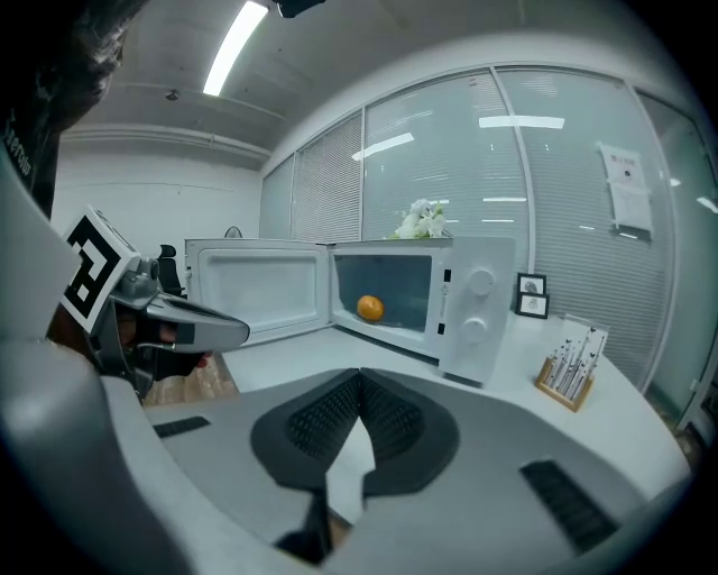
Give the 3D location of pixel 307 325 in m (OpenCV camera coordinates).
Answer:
(-0.141, 0.110, 0.455)

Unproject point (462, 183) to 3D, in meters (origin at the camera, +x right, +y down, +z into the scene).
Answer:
(0.588, -0.574, 0.781)

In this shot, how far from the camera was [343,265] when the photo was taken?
20.34 inches

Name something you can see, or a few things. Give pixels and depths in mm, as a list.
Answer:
- orange food (369, 308): 421 mm

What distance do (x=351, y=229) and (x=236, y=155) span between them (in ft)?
9.279

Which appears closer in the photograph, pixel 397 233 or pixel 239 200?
pixel 397 233

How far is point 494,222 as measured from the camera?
0.716 m

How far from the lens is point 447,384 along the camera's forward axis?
251 mm

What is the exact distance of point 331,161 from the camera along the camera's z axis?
1.392 meters

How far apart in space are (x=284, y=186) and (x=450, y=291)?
241.1 cm

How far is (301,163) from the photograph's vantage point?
169.3 cm

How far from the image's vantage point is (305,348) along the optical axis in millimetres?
378

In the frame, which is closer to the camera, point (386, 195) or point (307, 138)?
point (386, 195)

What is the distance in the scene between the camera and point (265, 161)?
7.601 ft

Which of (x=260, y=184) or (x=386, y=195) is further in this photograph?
(x=260, y=184)

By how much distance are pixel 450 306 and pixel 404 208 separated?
36.90 inches

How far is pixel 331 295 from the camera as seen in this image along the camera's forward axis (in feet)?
1.627

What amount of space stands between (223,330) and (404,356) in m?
0.339
